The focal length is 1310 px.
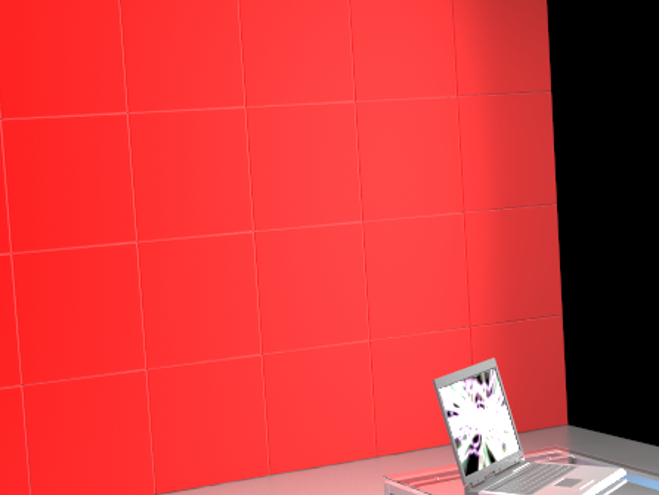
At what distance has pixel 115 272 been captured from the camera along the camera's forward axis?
5002 millimetres

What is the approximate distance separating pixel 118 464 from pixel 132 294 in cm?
66

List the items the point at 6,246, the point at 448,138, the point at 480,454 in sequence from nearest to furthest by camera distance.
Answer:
the point at 480,454 < the point at 6,246 < the point at 448,138

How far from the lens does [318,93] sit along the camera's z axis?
17.7 ft

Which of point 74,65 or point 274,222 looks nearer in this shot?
point 74,65

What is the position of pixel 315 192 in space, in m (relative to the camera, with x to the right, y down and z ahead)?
(-0.06, -0.22, 5.40)

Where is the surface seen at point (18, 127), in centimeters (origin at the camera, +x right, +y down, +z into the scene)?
(-116, -45, 480)

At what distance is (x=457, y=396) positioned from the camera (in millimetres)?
3252

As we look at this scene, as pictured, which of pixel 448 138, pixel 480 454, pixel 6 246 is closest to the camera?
pixel 480 454

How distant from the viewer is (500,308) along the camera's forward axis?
585 centimetres

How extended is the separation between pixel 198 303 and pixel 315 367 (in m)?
0.59

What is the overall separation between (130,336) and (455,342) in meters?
1.49

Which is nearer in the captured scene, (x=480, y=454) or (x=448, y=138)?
(x=480, y=454)

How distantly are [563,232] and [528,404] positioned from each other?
2.55 feet

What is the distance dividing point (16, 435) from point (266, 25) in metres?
1.89

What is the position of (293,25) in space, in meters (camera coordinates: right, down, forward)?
(-0.15, -0.90, 5.33)

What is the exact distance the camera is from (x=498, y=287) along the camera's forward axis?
5842mm

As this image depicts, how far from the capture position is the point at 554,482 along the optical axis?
3.20 meters

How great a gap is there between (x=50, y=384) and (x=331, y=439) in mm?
1242

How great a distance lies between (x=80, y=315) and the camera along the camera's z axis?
494 centimetres

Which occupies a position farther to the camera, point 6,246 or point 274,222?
point 274,222

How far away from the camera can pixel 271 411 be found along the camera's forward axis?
5.34m

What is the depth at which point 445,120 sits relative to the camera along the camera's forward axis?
18.7 ft
